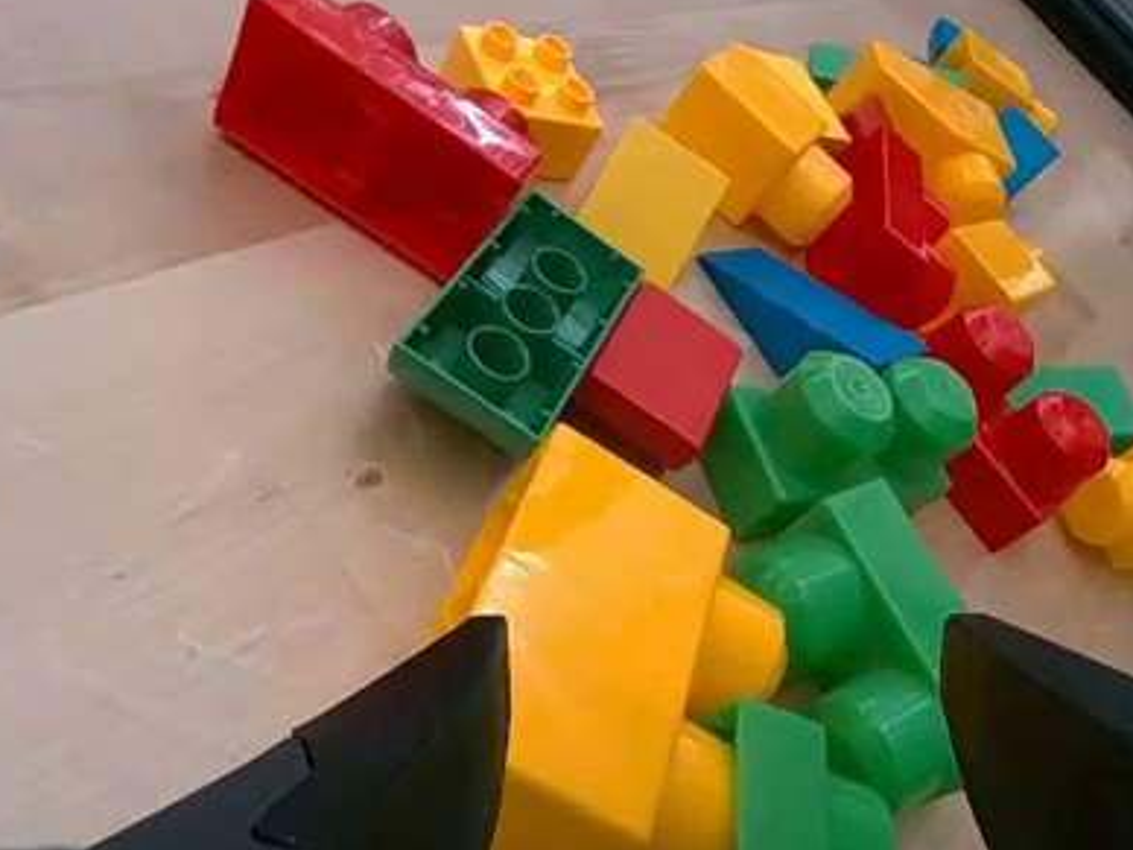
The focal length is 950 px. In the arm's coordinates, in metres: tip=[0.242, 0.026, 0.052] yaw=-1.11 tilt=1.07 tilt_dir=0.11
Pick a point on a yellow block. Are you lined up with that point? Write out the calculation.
Yellow block: at (608, 655)
Spot straight below the gripper: (566, 767)
Error right in the picture ~ 0.006 m
Error up in the picture ~ 0.018 m
Picture right, in the arm's axes = (cos(yaw), sin(yaw)) = (cos(-1.11), sin(-1.11)) = (0.445, -0.896)
Picture up, in the arm's axes = (-sin(yaw), cos(yaw)) = (0.896, 0.445)
Move = error right * picture right + error up * picture up = 0.006 * (0.445, -0.896) + 0.018 * (0.896, 0.445) = (0.019, 0.003) m
Target = tip + move = (0.242, 0.026) + (0.019, 0.003) = (0.261, 0.029) m
Distance to move = sqrt(0.019**2 + 0.003**2) = 0.019 m
Lined up (within 0.02 m)? 0.019 < 0.02, so yes
